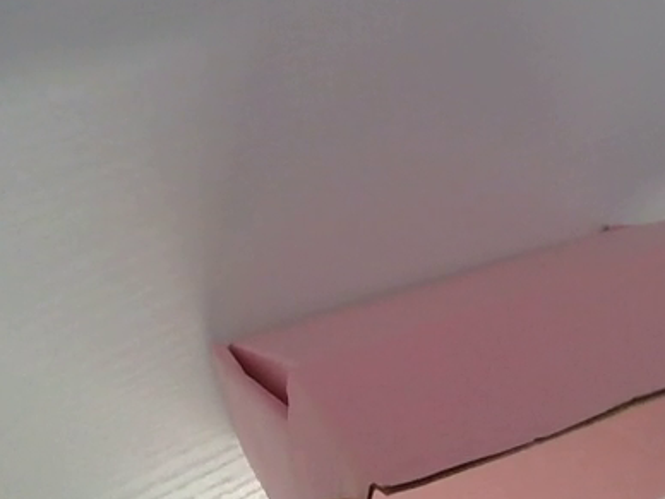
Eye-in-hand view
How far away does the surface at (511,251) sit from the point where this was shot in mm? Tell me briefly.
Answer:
Roughly 246 mm.
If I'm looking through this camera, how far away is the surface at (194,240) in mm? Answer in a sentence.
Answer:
Its depth is about 212 mm.
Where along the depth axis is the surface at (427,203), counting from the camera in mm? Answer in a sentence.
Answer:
The surface at (427,203) sits about 234 mm away.
